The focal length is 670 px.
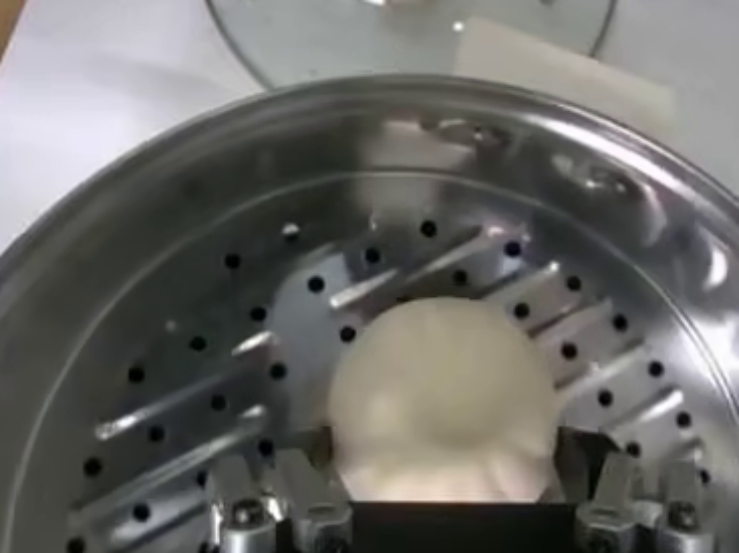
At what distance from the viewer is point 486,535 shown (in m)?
0.152

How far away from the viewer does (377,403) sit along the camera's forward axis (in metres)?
0.227

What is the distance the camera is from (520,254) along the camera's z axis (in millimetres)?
266

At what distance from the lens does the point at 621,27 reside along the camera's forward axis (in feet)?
1.477

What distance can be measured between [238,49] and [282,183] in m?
0.222

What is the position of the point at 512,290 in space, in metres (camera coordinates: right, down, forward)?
(0.057, 0.006, 0.263)

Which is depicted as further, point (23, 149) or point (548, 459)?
point (23, 149)

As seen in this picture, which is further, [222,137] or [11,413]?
[11,413]

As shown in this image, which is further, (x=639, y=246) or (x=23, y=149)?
(x=23, y=149)

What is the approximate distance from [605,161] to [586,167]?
0.011 meters

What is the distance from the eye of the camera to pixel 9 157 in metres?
0.420

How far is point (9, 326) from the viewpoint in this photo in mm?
195

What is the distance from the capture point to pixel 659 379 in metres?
0.259

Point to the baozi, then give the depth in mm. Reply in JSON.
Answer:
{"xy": [433, 399], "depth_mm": 225}

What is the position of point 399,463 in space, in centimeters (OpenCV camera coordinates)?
(1.0, 6.2, 21.9)

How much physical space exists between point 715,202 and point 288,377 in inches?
6.30

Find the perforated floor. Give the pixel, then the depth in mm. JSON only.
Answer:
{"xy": [164, 455], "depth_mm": 249}

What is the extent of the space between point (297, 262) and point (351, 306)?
2.7 centimetres

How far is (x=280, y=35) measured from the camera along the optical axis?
43.8 cm
